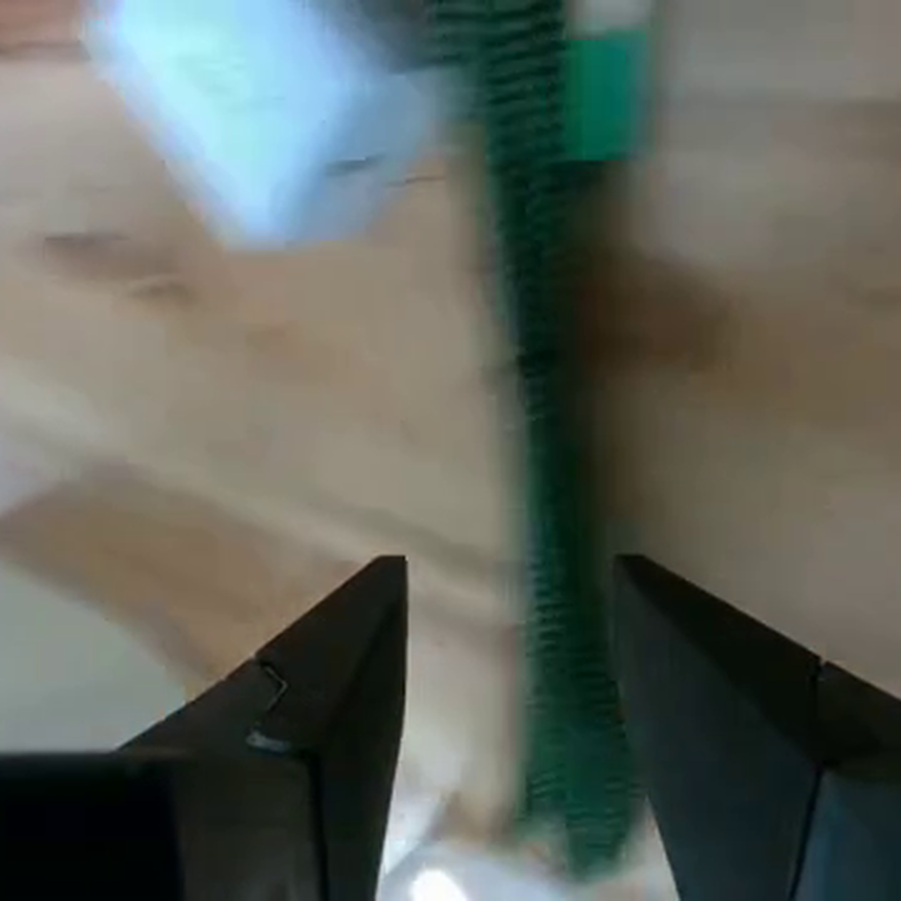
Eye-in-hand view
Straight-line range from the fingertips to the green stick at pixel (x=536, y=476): 3 cm.
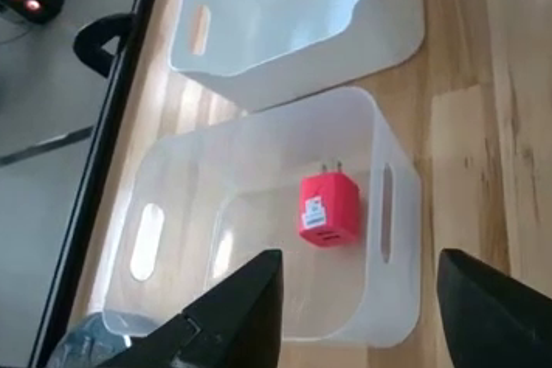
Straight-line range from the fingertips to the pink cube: 21 cm.
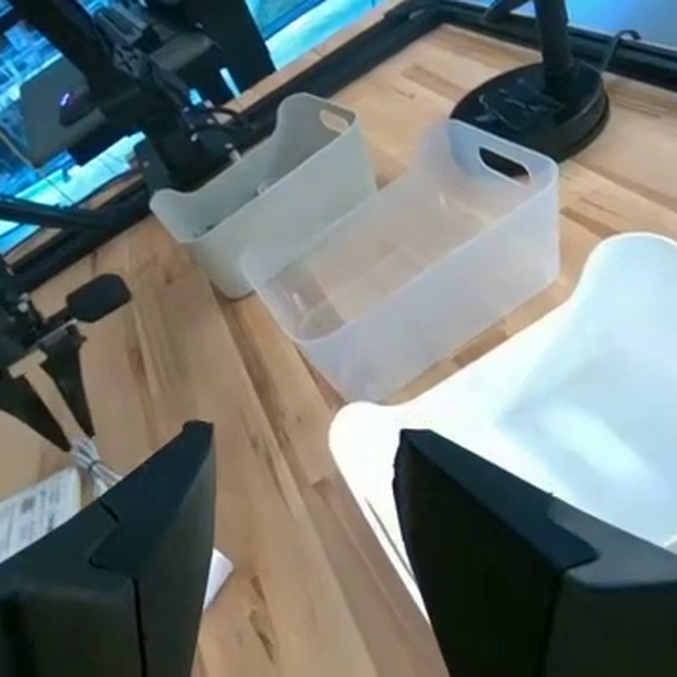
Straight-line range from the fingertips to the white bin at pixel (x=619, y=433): 28 cm.
